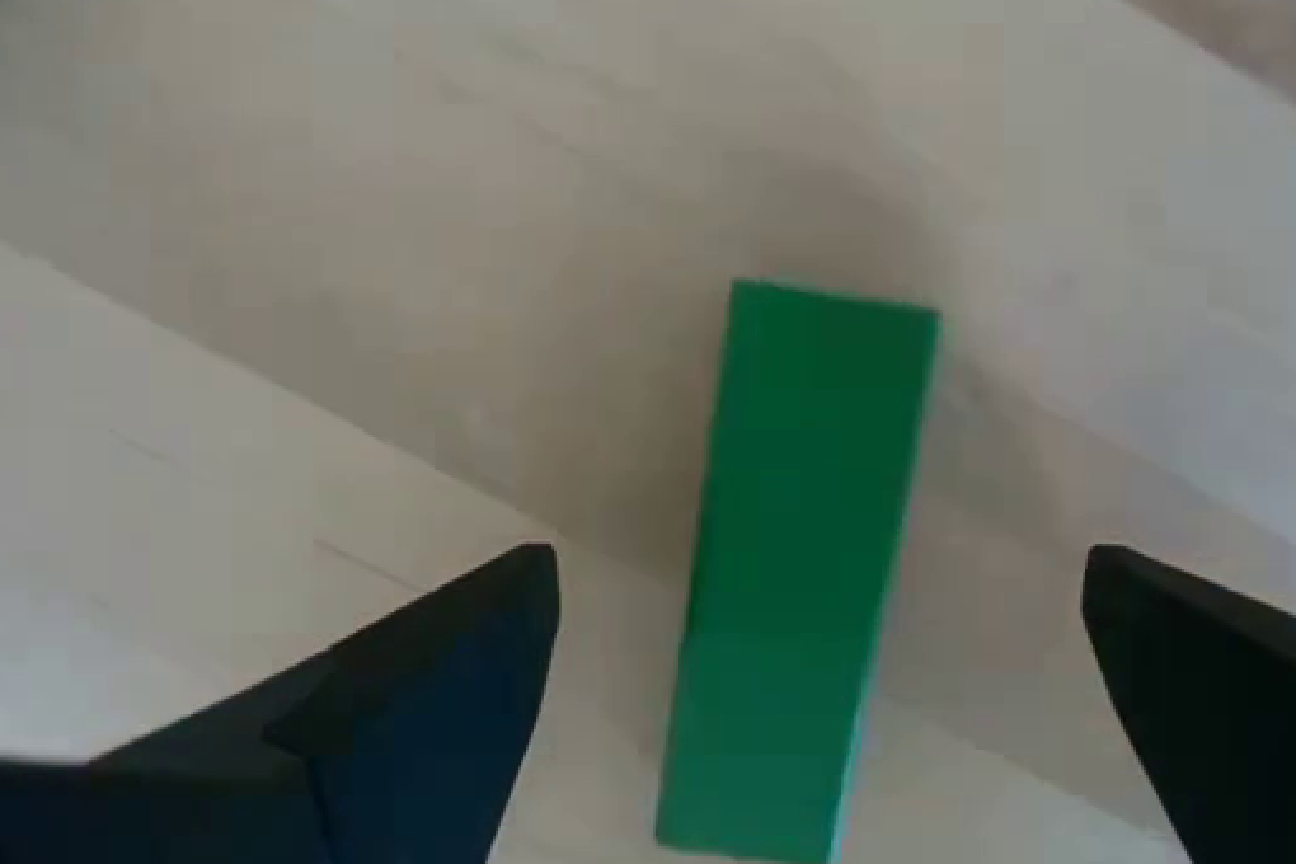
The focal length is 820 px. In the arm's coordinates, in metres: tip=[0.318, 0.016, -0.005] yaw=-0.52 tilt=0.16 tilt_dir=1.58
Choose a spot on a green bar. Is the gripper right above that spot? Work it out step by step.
Green bar: pixel (799, 567)
Where the gripper would land: (836, 572)
Gap right in the image ≈ -0.004 m
Gap up in the image ≈ 0.005 m
Image right, in the arm's axes = (cos(yaw), sin(yaw)) = (cos(-0.52), sin(-0.52)) = (0.868, -0.497)
Image up, in the arm's axes = (-sin(yaw), cos(yaw)) = (0.497, 0.868)
Move = gap right * image right + gap up * image up = -0.004 * (0.868, -0.497) + 0.005 * (0.497, 0.868) = (-0.001, 0.006) m
Goal = tip + move = (0.318, 0.016) + (-0.001, 0.006) = (0.317, 0.022) m
Length of the move = sqrt((-0.001)^2 + 0.006^2) = 0.006 m
Lined up (within 0.02 m)? 0.006 < 0.02, so yes
